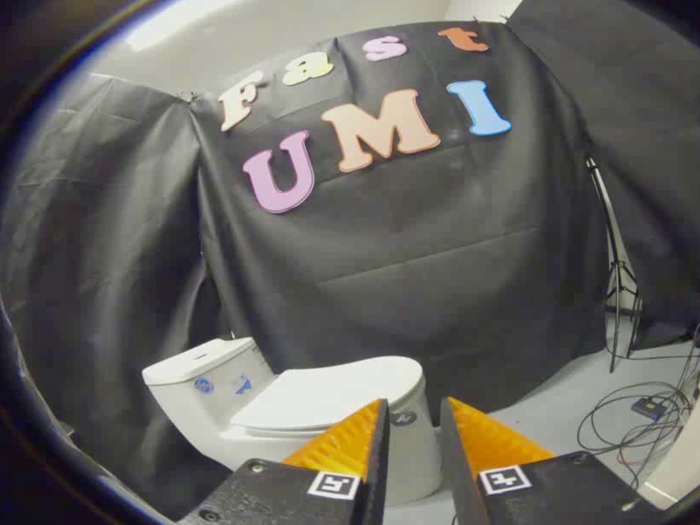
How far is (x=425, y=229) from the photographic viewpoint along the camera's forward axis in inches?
33.02

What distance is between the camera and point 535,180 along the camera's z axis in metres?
0.723

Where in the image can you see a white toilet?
(409, 466)

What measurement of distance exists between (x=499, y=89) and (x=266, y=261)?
1.172m

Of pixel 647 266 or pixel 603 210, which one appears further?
pixel 603 210

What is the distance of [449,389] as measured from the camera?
2.747 ft

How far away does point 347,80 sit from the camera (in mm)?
896

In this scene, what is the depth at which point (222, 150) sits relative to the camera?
107.9 cm

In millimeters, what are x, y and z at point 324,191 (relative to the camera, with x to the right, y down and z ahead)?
(-99, -282, 938)

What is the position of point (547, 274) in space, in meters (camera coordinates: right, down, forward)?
(0.640, 0.038, 0.740)

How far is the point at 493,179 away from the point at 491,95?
429 mm

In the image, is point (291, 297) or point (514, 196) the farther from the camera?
point (291, 297)

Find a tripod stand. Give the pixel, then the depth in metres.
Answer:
(619, 289), 0.751 metres

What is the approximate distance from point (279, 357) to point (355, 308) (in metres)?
0.399

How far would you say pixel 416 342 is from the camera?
85.5cm

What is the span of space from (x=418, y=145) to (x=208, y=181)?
35.12 inches

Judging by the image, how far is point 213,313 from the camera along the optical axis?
880mm

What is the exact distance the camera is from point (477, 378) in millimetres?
813
